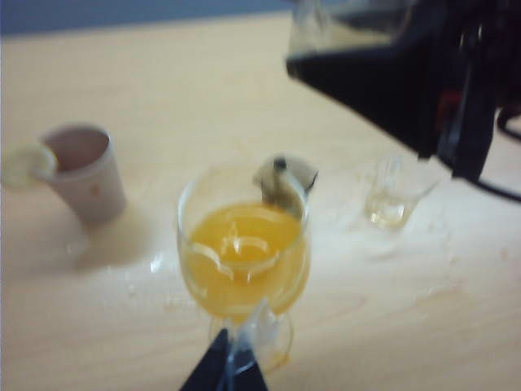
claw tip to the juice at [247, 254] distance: 12.0 centimeters
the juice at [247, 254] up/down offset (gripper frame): down by 5.4 centimeters
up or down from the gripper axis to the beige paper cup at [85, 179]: down
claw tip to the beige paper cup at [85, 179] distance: 29.9 centimeters
